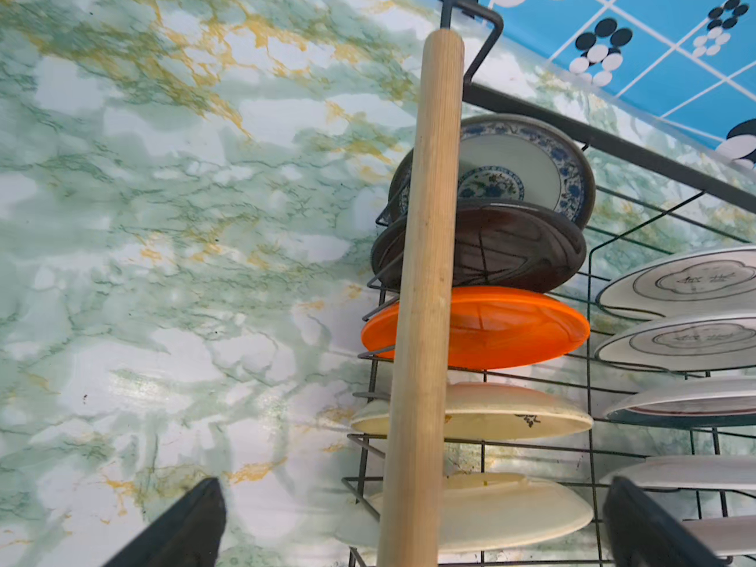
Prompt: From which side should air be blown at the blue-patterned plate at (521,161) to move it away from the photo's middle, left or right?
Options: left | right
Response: left

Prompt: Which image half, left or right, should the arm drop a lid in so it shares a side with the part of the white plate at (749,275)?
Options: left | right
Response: right

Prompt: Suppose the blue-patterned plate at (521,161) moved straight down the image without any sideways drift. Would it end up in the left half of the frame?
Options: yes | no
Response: no

